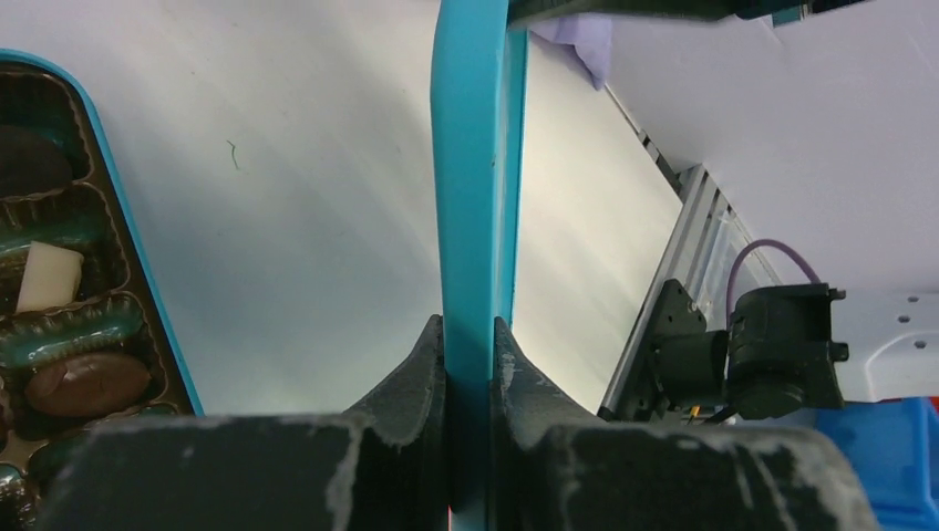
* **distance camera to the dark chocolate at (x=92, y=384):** 0.18 m
